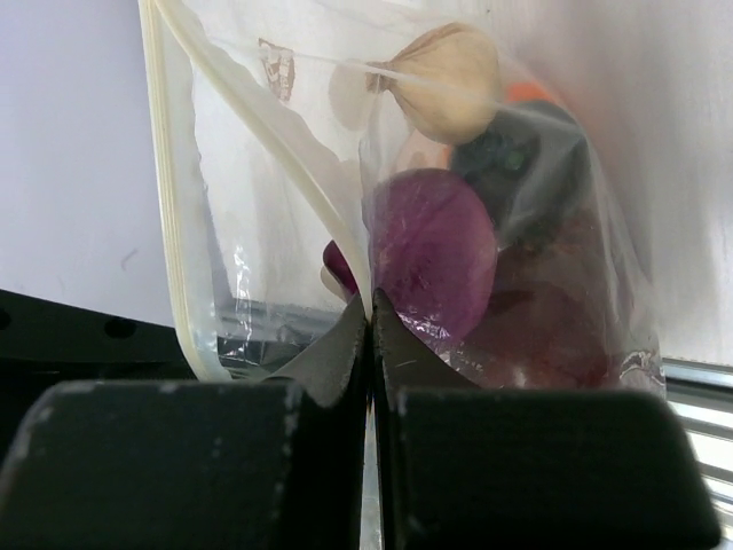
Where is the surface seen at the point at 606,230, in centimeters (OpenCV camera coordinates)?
(14.8, -3.0, 28.0)

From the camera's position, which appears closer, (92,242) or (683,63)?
(683,63)

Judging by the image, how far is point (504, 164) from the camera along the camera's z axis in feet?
0.963

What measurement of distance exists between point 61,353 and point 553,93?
11.52 inches

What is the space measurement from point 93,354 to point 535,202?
10.20 inches

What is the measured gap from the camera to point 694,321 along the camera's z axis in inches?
10.08

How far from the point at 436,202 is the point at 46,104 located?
25.58 inches

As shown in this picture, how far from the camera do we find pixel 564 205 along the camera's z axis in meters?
0.290

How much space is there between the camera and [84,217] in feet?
2.063

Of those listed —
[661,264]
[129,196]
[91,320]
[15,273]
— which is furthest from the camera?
[129,196]

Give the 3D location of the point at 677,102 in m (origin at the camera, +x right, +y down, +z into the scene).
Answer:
(0.165, -0.095, 0.239)

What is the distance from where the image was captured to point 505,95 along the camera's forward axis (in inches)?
11.33

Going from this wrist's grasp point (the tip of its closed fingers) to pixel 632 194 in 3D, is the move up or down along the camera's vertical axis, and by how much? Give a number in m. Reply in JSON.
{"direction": "up", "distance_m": 0.067}

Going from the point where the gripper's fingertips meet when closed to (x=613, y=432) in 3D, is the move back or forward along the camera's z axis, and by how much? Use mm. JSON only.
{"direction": "back", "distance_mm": 116}

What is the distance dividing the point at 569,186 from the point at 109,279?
2.073 ft

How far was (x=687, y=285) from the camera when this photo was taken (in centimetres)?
25.5

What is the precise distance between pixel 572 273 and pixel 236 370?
0.223 m

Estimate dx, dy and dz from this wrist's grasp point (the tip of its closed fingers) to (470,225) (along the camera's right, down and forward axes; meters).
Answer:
(0.043, -0.039, 0.043)

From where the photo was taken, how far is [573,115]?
0.909 feet

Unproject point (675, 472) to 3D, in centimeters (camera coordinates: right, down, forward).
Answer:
(2.1, 1.4, 3.1)

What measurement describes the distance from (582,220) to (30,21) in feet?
2.373

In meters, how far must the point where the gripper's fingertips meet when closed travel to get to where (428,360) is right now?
0.051

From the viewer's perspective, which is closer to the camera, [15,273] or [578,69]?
[578,69]

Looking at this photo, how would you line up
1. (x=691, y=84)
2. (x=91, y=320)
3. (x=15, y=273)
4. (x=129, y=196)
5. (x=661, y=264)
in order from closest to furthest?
(x=91, y=320), (x=691, y=84), (x=661, y=264), (x=15, y=273), (x=129, y=196)

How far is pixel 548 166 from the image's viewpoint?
0.288 meters

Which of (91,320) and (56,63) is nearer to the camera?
(91,320)

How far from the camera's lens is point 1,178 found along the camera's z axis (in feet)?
1.854
